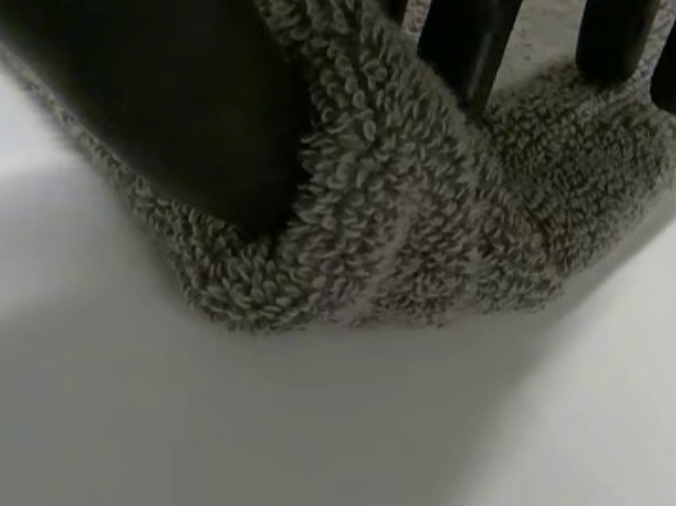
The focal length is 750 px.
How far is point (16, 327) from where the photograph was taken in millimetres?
209

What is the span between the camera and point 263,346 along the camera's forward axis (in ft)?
0.757

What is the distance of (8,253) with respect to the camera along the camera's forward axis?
221mm

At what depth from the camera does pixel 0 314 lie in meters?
0.210

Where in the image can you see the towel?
(414, 223)
